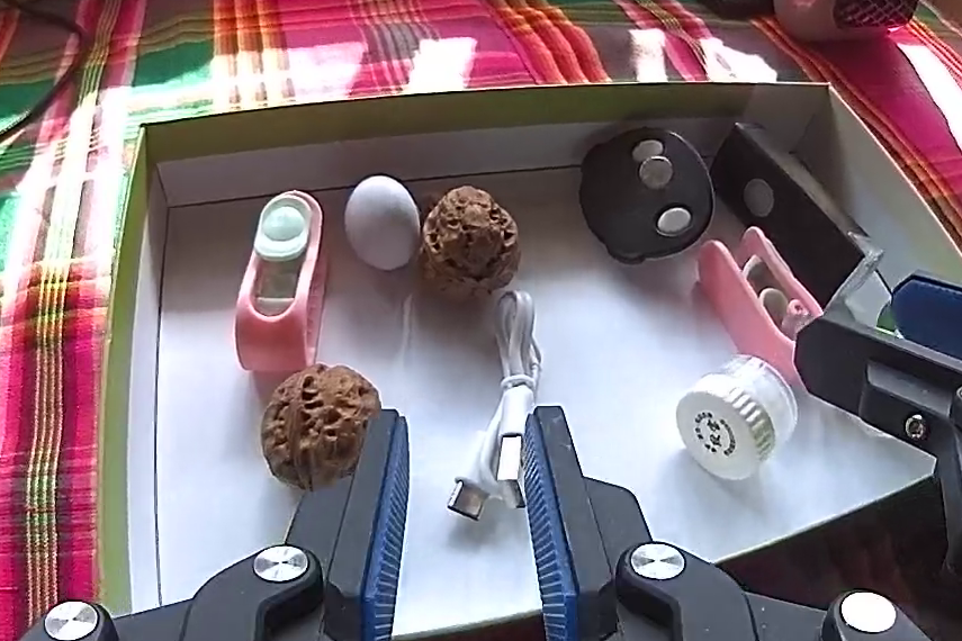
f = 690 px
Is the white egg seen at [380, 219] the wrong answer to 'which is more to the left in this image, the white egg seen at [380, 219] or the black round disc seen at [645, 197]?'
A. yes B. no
B

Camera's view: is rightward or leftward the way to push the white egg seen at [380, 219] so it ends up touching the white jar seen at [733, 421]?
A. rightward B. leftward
A

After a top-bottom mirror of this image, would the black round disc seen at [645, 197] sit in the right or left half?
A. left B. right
B

